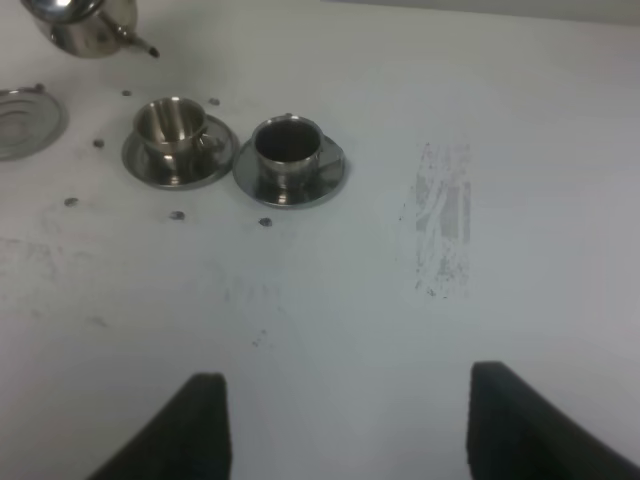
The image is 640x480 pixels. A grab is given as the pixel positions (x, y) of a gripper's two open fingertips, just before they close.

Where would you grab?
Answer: [[234, 179], [344, 182]]

